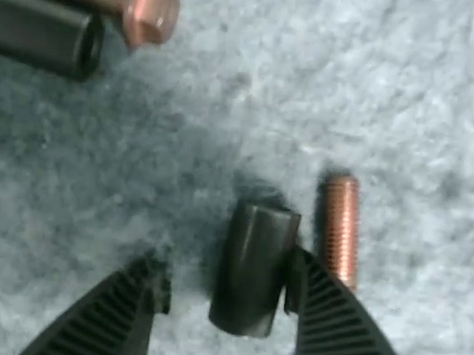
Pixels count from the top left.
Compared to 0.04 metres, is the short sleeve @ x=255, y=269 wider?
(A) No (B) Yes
(A)
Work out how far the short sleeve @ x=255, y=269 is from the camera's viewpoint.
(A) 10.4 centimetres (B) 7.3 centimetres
(A)
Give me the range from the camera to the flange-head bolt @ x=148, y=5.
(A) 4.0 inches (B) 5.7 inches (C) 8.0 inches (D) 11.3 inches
(A)
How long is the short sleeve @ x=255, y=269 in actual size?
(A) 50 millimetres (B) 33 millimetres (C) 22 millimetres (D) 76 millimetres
(B)
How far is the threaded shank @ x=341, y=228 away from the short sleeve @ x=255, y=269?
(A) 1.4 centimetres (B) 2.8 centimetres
(B)
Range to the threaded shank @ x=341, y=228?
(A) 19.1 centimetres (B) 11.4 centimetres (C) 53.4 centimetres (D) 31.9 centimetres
(B)
